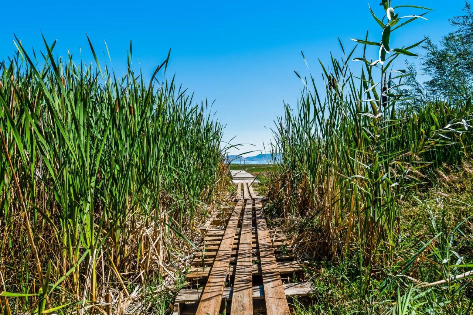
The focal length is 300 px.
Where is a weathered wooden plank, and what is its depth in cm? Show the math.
Pixel: (255, 290)
Edge pixels: (176, 296), (310, 288)
Size in pixels = sqrt((310 - 176)^2 + (296 - 288)^2) = 134 px
Real size: about 95.7 cm
Distance from the camera = focal length * real size / size in pixels = 300 * 95.7 / 134 = 214.3 cm
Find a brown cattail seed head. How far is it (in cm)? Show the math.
Pixel: (384, 94)
Edge pixels: (384, 107), (385, 73)
Size in pixels = sqrt((385 - 384)^2 + (107 - 73)^2) = 34 px
Real size: about 20.9 cm
Distance from the camera = focal length * real size / size in pixels = 300 * 20.9 / 34 = 184.4 cm
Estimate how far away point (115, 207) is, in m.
1.98
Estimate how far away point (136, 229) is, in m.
2.27
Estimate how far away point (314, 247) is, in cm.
275.5
